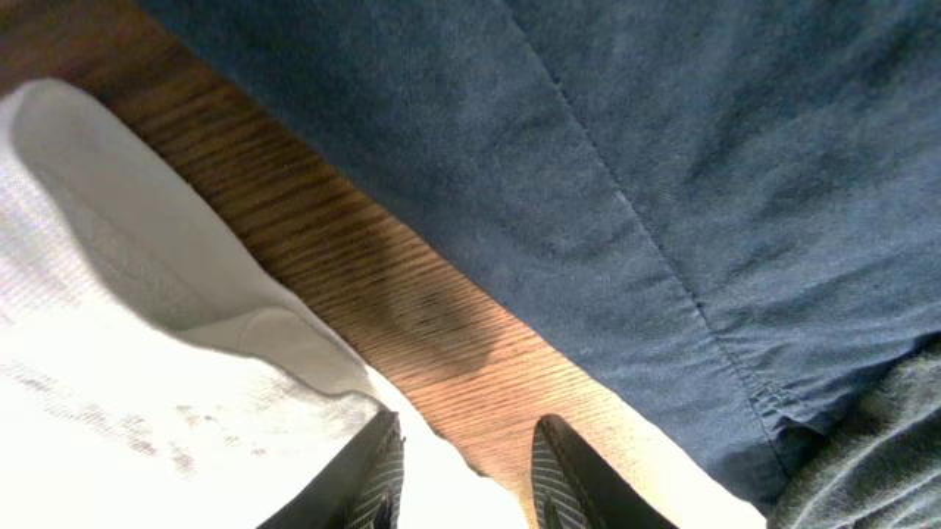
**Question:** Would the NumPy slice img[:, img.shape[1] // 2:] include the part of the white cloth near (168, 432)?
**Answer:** No.

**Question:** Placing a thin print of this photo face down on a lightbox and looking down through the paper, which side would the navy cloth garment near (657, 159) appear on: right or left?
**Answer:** Left.

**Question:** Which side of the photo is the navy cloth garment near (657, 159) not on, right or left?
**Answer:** Left.

